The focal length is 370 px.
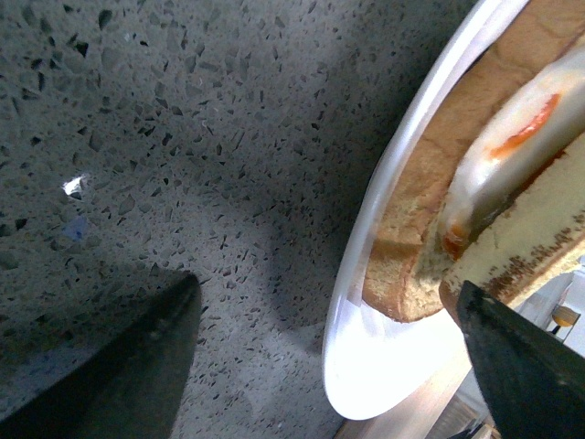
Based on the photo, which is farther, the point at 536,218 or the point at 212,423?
the point at 212,423

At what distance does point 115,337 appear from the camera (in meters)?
0.088

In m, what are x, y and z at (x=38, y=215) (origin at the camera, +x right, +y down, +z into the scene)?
(-0.046, -0.002, 0.066)

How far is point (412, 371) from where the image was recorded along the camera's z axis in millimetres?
192

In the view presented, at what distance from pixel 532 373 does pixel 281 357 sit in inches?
3.71

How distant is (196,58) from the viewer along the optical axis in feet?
0.237

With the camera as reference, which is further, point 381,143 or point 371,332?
point 371,332

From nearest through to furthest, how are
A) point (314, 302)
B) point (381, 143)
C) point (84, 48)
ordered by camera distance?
point (84, 48), point (381, 143), point (314, 302)

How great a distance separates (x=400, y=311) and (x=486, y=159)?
6.3 cm

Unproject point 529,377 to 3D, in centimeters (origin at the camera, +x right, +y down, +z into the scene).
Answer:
(4.8, 3.1, 7.3)

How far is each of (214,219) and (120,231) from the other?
2.3 cm

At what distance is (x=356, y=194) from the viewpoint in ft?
0.425

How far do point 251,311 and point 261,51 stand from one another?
0.259 feet

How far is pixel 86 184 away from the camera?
0.069m

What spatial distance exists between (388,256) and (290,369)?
2.73 inches

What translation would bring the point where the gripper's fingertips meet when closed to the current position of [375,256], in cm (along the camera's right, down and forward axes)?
(2.0, -1.0, 2.6)

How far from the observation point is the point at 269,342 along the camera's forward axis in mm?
137

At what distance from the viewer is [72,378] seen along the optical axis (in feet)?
0.213

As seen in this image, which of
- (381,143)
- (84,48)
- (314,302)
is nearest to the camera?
(84,48)

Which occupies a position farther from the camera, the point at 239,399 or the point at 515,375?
the point at 239,399

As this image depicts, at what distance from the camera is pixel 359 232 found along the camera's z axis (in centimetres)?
8.1

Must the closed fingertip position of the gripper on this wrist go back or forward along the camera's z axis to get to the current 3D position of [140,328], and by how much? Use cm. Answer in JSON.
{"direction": "back", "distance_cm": 2.3}

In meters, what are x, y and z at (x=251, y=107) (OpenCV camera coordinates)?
(-0.009, -0.028, 0.085)

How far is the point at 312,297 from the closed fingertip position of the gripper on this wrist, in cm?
4.2

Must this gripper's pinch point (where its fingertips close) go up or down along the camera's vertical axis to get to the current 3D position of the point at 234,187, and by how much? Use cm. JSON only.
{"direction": "up", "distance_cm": 3.1}

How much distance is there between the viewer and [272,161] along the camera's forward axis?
97 millimetres
